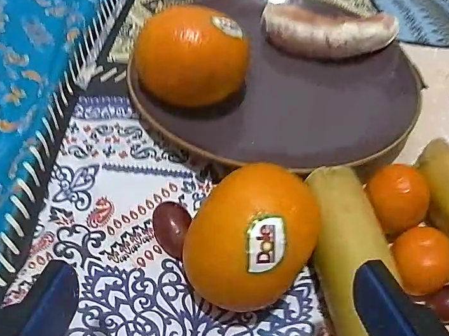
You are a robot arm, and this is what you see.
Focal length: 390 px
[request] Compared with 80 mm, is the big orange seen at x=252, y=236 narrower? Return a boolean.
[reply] True
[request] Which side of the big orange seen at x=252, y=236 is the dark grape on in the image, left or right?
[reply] Left
